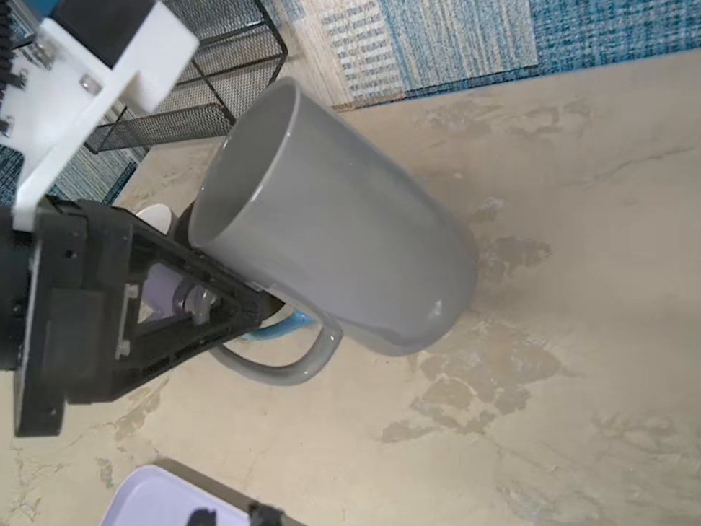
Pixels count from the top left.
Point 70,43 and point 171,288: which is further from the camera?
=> point 171,288
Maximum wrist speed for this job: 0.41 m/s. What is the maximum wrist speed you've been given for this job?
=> 0.41 m/s
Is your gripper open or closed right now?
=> It looks closed on the mug near its handle.
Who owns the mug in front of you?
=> Can't tell from the photo
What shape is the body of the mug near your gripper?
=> Roughly cylindrical
